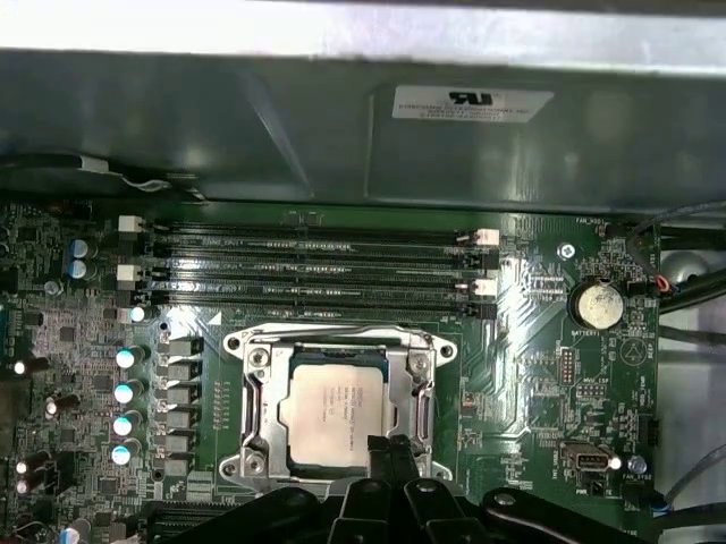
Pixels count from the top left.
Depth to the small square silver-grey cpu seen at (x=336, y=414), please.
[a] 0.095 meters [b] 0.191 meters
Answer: b
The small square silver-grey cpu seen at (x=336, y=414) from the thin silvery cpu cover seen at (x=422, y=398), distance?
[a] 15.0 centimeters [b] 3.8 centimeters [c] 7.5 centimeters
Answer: b
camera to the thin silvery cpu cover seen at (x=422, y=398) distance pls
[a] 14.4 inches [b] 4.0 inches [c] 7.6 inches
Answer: c
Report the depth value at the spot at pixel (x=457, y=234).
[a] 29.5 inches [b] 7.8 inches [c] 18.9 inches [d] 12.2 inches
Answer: b
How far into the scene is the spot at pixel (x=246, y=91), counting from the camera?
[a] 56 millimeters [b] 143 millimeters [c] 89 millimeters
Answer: c
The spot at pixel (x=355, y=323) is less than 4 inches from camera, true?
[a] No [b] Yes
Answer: a
